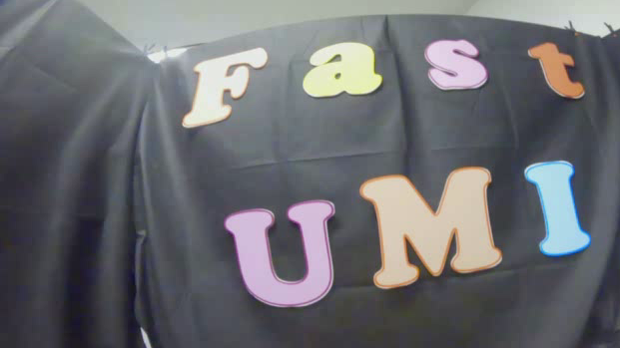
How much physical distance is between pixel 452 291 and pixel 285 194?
49.5 cm

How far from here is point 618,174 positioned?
67.8cm

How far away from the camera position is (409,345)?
0.647 metres

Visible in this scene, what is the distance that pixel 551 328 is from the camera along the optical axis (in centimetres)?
59.1

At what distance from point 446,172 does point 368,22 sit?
25.22 inches

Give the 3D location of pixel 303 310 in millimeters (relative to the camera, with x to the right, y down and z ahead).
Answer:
(-29, 366, 715)

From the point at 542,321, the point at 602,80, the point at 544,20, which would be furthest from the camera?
the point at 544,20

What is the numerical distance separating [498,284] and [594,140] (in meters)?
0.652

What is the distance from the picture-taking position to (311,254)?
0.754m

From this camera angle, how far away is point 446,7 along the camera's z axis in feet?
5.289

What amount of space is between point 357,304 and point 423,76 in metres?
0.741

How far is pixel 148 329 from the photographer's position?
0.750 m

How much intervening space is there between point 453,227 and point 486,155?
0.253m

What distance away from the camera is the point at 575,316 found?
0.586 metres

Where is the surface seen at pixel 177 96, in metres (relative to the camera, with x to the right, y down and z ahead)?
(-0.438, -0.304, 0.979)

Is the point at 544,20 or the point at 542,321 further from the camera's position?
the point at 544,20

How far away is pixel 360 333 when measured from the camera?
2.216ft

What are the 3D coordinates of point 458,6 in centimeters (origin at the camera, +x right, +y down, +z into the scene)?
(77.6, -123.7, 160.5)

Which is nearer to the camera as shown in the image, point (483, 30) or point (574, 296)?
point (574, 296)

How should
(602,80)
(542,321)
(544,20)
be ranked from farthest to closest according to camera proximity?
(544,20)
(602,80)
(542,321)

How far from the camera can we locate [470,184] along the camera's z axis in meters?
0.752

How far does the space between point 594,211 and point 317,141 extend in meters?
0.830
